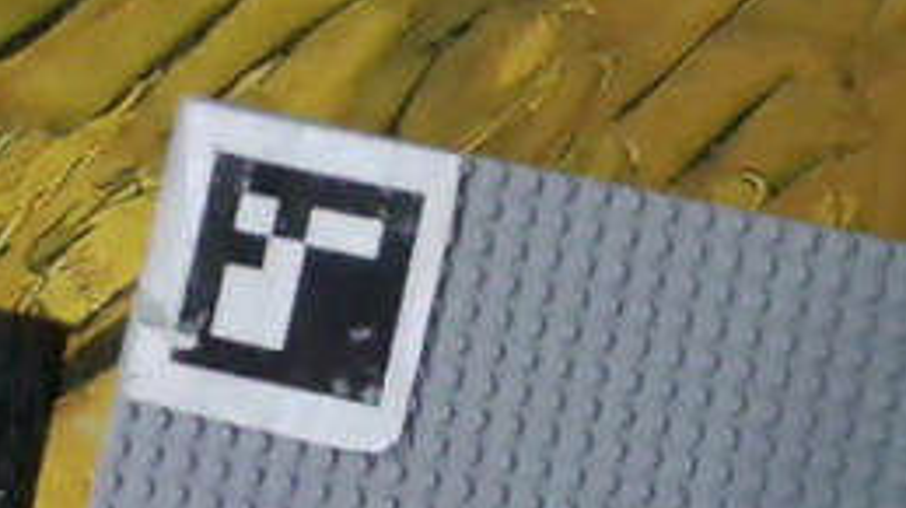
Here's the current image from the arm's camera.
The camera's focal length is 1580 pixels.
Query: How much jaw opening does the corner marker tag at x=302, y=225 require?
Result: 6.6 cm.
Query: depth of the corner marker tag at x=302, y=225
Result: 36.1 cm.
